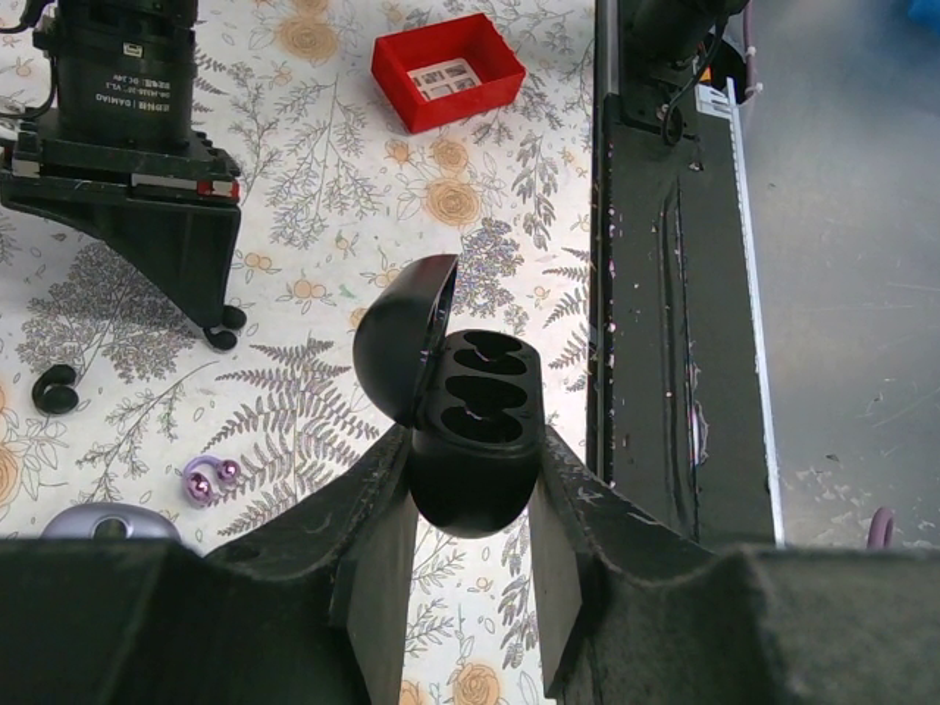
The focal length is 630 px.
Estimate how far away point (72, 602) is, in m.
0.032
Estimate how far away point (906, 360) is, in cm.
51.9
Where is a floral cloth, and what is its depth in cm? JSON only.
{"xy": [367, 197], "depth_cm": 44.0}
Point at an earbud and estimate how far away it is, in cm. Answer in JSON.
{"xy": [56, 400], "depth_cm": 33.3}
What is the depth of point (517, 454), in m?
0.106
